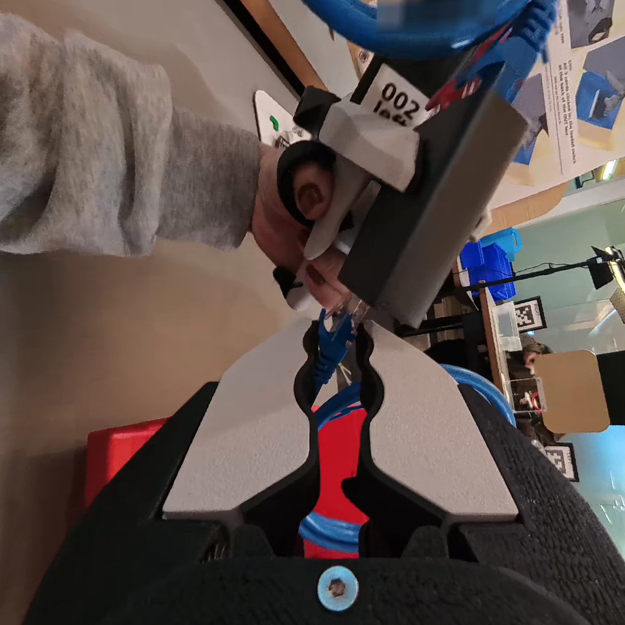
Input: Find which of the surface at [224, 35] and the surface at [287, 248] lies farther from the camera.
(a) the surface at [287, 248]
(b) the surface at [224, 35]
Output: (b) the surface at [224, 35]
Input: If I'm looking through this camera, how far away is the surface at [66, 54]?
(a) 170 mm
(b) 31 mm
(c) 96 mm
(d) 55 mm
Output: (a) 170 mm
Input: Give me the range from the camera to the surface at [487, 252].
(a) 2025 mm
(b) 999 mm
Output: (a) 2025 mm
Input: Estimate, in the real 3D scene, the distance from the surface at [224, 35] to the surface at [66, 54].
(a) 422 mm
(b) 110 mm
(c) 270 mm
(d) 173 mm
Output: (a) 422 mm
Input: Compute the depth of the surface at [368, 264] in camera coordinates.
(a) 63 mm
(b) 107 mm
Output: (b) 107 mm
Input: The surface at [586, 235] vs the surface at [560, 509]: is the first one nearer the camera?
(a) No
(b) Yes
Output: (a) No
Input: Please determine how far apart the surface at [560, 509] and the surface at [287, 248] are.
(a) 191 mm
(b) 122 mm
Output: (a) 191 mm
